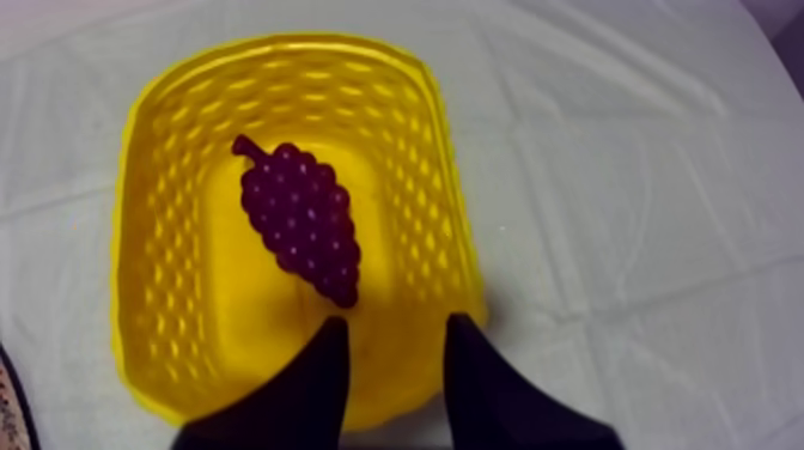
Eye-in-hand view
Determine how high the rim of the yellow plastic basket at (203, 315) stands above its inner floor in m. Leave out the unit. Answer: 0.10
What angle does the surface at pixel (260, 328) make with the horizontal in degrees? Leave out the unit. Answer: 0
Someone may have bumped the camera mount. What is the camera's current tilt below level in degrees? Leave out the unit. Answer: 70
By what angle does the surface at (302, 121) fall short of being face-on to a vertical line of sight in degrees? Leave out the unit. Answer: 77
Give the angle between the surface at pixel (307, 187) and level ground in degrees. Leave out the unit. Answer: 6
